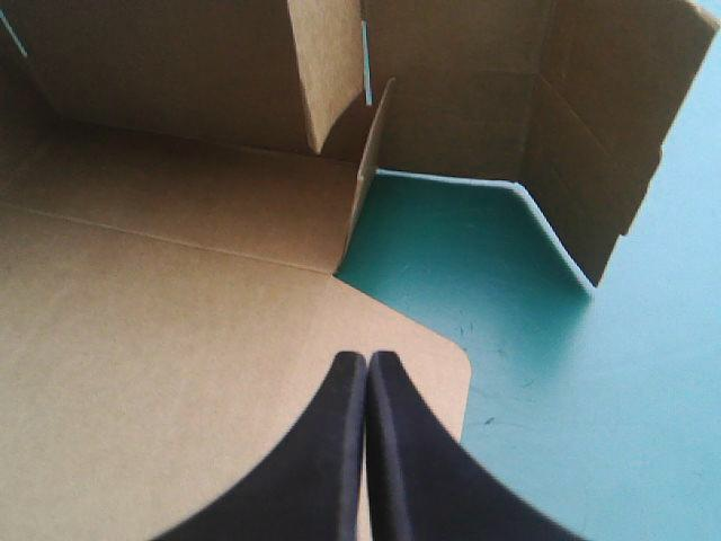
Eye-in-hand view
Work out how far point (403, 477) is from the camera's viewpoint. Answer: around 7.3 centimetres
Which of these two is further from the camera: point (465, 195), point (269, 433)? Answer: point (465, 195)
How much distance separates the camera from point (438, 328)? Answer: around 33.3 centimetres
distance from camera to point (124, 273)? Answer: around 36.8 centimetres
